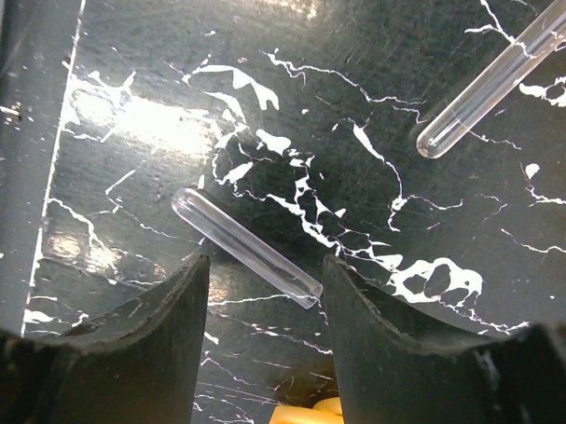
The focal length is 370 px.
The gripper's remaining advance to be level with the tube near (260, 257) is 0.012 m.
